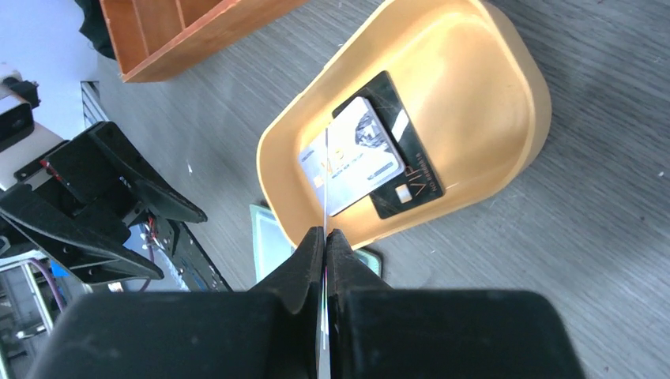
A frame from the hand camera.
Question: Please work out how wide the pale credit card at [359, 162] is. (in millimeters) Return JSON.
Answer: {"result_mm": 55}

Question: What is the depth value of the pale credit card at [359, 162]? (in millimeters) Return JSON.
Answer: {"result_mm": 233}

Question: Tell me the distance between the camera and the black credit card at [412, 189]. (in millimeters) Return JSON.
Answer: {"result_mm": 216}

